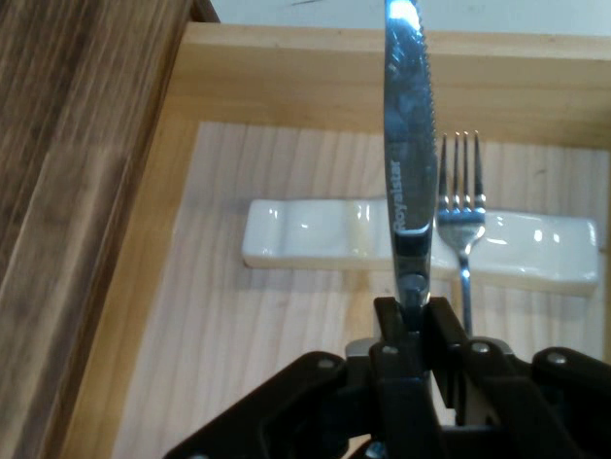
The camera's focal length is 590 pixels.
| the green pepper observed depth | no green pepper visible |
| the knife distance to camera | 14.1 cm |
